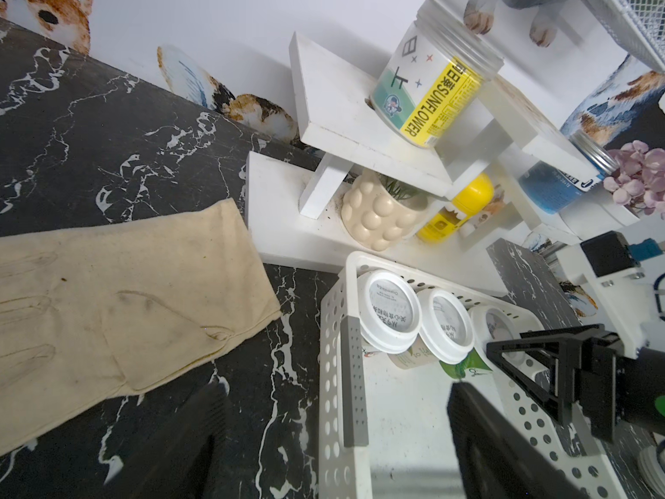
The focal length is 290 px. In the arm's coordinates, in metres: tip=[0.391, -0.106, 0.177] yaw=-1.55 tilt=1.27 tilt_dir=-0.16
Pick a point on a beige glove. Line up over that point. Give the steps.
Beige glove: at (71, 312)
Spot straight below the gripper: (222, 464)
Gap right in the picture ≈ -0.120 m
Gap up in the picture ≈ 0.069 m
Picture right, in the arm's axes = (cos(yaw), sin(yaw)) = (cos(-1.55), sin(-1.55)) = (0.021, -1.000)
Picture up, in the arm's axes = (-sin(yaw), cos(yaw)) = (1.000, 0.021)
Move = gap right * picture right + gap up * picture up = -0.120 * (0.021, -1.000) + 0.069 * (1.000, 0.021) = (0.066, 0.121) m
New position = tip + move = (0.391, -0.106) + (0.066, 0.121) = (0.457, 0.015) m
Distance to move = sqrt(0.066^2 + 0.121^2) = 0.138 m
Already lined up (within 0.02 m)? 0.138 >= 0.02, so no
